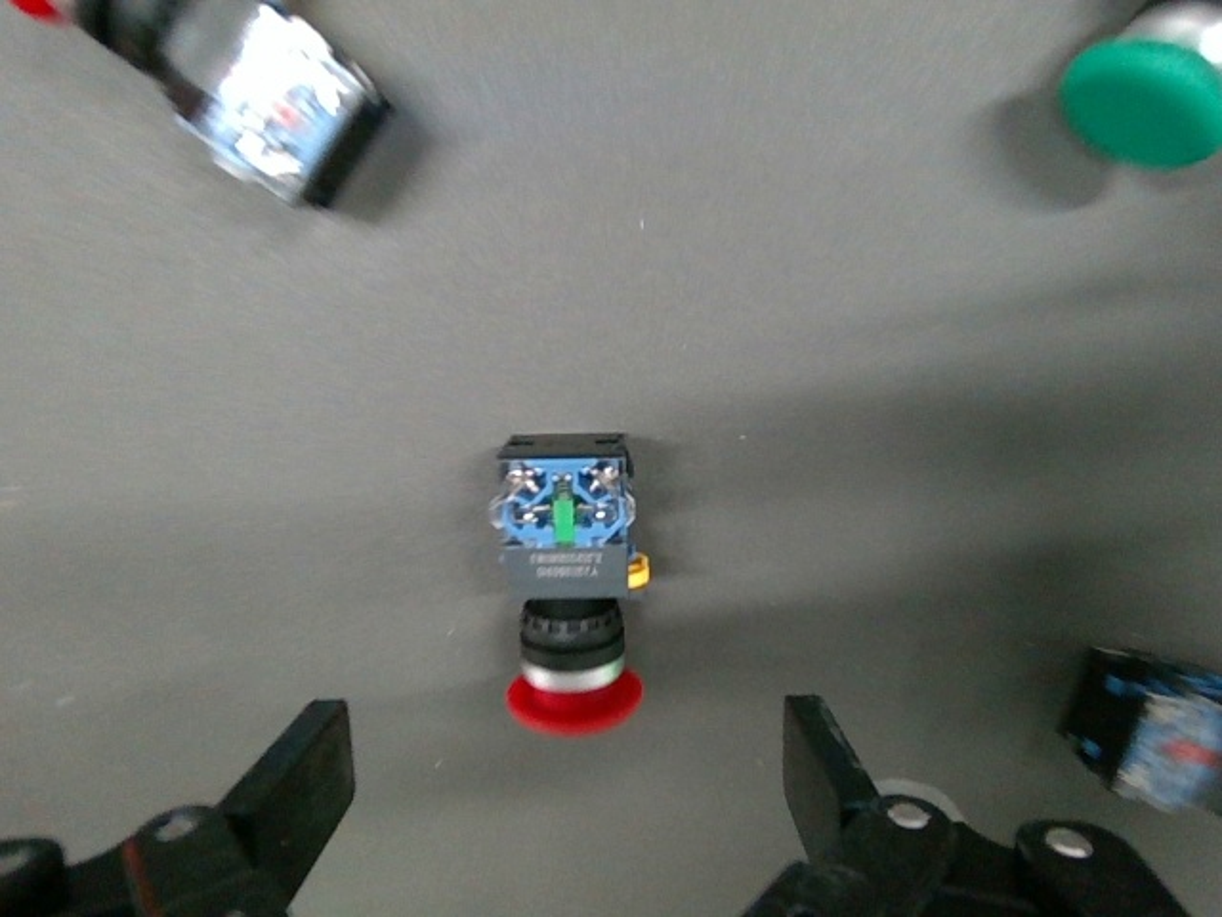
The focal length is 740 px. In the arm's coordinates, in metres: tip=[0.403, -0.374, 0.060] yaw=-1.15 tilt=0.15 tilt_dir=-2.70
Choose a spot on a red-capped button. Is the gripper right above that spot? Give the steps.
Red-capped button: at (568, 574)
Spot straight below the gripper: (578, 665)
Offset right in the image: about -0.002 m
Offset up in the image: about 0.025 m
Image right, in the arm's axes = (cos(yaw), sin(yaw)) = (cos(-1.15), sin(-1.15)) = (0.408, -0.913)
Image up, in the arm's axes = (-sin(yaw), cos(yaw)) = (0.913, 0.408)
Move = offset right * image right + offset up * image up = -0.002 * (0.408, -0.913) + 0.025 * (0.913, 0.408) = (0.022, 0.012) m
Goal = tip + move = (0.403, -0.374) + (0.022, 0.012) = (0.425, -0.362) m
Length of the move = sqrt(0.022^2 + 0.012^2) = 0.025 m
Lined up (within 0.02 m)? 0.025 >= 0.02, so no
